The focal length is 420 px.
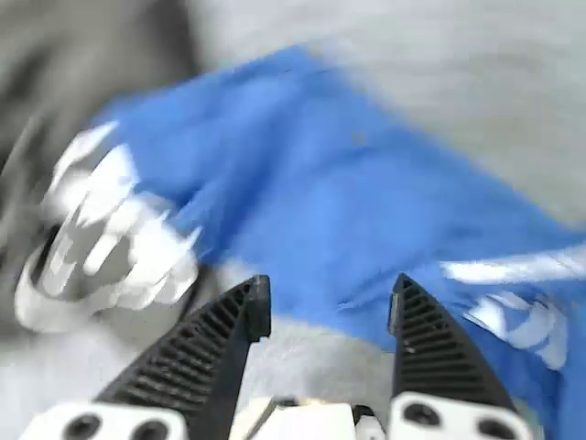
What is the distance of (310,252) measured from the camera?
0.840 feet

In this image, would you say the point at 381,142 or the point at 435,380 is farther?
the point at 381,142

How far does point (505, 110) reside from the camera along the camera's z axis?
0.242m

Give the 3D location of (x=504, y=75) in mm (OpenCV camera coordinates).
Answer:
(127, -81, 240)

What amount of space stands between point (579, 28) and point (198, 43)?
22.0cm

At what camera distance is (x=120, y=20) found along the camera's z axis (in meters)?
0.249

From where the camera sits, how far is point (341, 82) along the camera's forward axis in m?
0.245

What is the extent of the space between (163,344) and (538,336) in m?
0.229

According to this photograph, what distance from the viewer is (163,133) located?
243mm

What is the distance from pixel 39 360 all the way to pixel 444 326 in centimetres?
26.8

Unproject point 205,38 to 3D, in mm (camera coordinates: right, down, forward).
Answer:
(-46, -105, 247)

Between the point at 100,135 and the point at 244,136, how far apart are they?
87mm

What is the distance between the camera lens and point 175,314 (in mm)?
256

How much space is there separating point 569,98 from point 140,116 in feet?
0.816

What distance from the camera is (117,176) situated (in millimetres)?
248

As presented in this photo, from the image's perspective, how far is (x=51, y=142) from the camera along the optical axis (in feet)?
0.842

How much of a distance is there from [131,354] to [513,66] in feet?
0.945

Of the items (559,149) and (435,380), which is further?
(559,149)

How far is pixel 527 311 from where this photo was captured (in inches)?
9.42

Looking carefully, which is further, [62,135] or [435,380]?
[62,135]

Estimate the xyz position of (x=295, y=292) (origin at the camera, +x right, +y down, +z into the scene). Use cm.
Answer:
(0.7, 4.8, 25.8)
